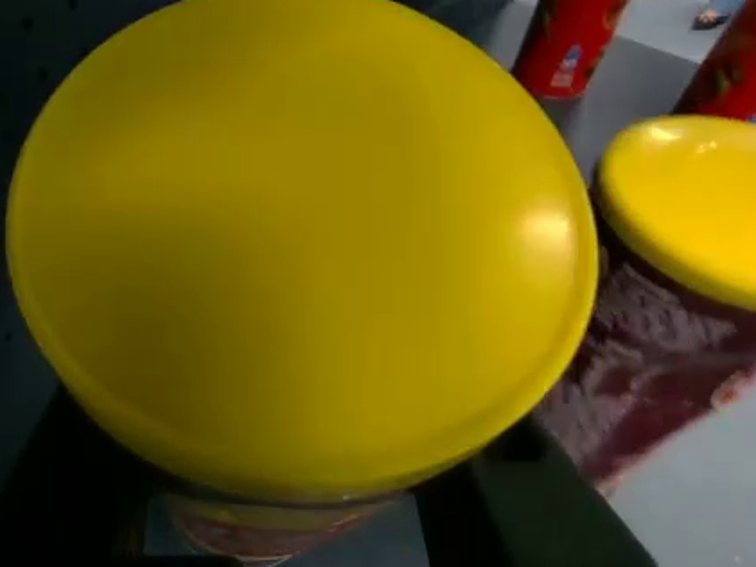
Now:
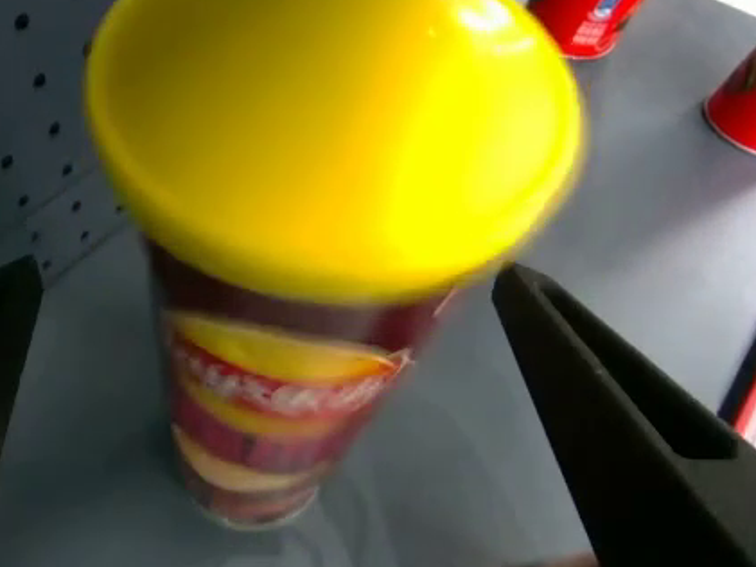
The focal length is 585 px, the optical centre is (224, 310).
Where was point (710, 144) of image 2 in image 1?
hidden
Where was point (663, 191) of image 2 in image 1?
hidden
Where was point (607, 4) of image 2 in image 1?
[572, 56]
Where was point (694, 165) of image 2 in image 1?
hidden
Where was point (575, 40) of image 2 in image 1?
[552, 84]
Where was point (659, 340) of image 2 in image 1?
hidden
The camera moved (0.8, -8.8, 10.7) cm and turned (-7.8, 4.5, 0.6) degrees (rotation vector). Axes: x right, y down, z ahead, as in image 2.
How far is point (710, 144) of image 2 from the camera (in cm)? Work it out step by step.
Match in image 1: hidden, so can't triangulate
Depth: about 36.3 cm
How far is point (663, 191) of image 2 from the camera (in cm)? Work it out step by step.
Match in image 1: hidden, so can't triangulate
Depth: about 34.3 cm
